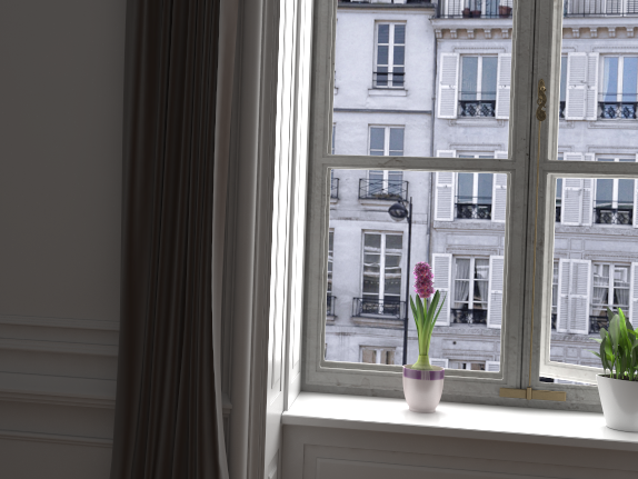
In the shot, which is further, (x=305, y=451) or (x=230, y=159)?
(x=305, y=451)

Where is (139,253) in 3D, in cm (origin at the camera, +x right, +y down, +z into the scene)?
(-49, 4, 263)

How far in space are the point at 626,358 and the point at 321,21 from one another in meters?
1.45

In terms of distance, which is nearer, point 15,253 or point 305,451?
point 15,253

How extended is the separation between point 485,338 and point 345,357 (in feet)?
2.85

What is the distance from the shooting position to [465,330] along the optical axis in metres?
6.20

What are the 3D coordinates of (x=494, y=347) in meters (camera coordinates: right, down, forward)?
(1.07, 0.66, 6.18)

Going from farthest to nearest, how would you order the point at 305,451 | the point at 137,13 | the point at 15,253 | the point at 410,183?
1. the point at 410,183
2. the point at 305,451
3. the point at 15,253
4. the point at 137,13

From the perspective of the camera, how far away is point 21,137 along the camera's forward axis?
2.77m

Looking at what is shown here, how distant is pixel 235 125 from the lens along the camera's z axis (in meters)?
2.69

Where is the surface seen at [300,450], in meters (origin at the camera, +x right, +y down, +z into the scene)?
(-0.06, 0.65, 3.08)

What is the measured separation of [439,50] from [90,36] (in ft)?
12.2

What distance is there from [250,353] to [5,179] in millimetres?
877

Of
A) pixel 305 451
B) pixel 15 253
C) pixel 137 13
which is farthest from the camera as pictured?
pixel 305 451

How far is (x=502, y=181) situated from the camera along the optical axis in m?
6.14

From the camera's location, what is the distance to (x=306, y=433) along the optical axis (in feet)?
10.1

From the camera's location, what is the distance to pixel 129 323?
262 cm

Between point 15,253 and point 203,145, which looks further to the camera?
point 15,253

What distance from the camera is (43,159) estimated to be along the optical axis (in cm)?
277

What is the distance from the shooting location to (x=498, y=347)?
20.3 feet

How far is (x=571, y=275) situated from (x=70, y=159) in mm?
4034

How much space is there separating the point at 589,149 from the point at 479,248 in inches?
34.5

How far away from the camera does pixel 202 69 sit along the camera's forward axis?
103 inches
